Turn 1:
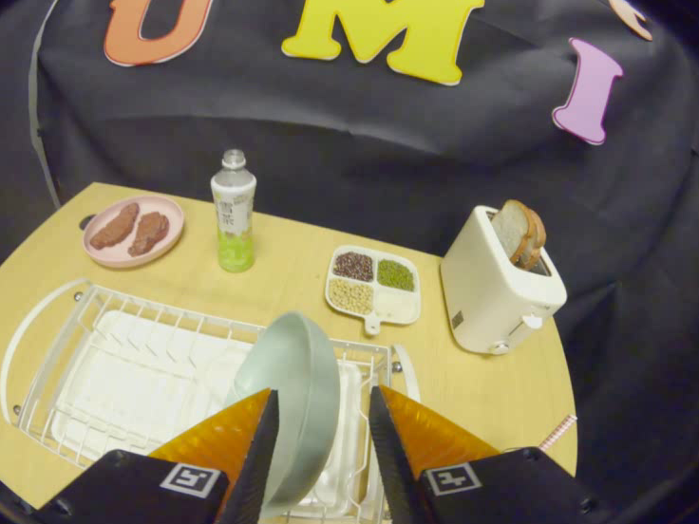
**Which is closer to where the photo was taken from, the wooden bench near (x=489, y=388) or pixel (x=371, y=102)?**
the wooden bench near (x=489, y=388)

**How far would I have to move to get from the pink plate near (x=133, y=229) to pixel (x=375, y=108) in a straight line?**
53.6 cm

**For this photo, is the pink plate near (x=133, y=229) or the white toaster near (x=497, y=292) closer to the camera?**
the white toaster

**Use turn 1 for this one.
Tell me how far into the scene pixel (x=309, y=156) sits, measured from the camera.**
58.2 cm

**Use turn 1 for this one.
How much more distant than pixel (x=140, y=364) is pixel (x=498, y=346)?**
11.3 cm

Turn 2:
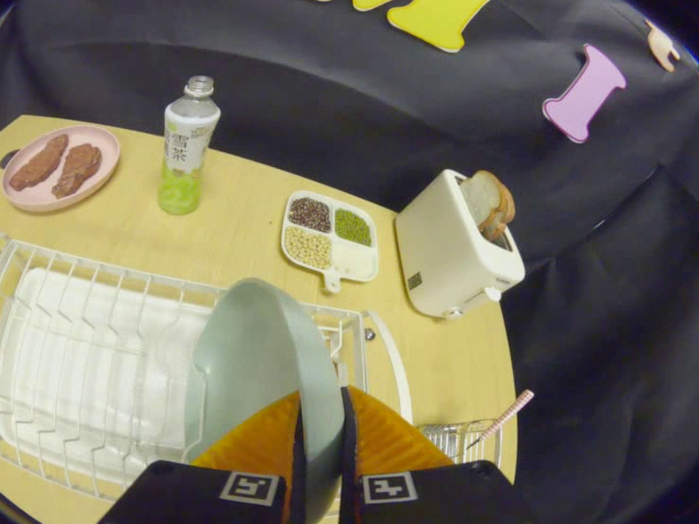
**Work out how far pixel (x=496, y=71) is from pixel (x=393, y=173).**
34.1 cm

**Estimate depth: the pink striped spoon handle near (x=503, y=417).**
28.5 cm

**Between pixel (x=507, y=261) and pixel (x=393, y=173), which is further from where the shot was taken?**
pixel (x=393, y=173)

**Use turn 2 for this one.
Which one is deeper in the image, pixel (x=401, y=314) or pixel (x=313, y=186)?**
pixel (x=313, y=186)

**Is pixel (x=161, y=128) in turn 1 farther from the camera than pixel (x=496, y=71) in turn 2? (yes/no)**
yes

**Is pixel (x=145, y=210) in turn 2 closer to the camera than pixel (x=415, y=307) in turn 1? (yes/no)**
yes

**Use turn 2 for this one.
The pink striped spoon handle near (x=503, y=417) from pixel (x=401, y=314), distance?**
24.3 cm

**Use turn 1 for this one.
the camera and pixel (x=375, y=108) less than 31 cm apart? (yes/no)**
no

